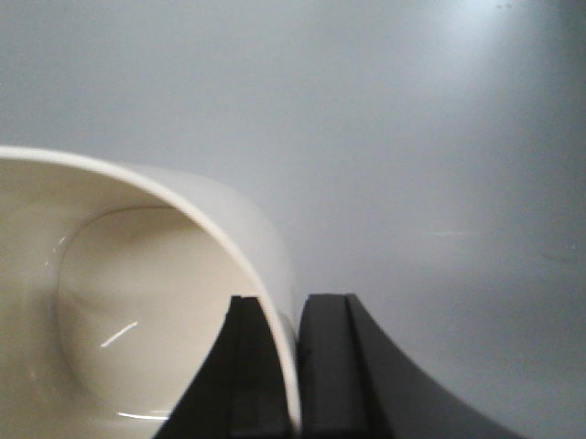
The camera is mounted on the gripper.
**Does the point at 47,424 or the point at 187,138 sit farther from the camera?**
point at 187,138

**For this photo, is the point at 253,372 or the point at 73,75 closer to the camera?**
point at 253,372

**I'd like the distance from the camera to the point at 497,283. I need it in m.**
1.06

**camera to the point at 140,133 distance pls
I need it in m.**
1.41

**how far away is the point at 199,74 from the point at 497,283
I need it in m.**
1.12

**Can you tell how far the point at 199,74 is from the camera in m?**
1.54

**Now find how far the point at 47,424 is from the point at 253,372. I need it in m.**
0.10

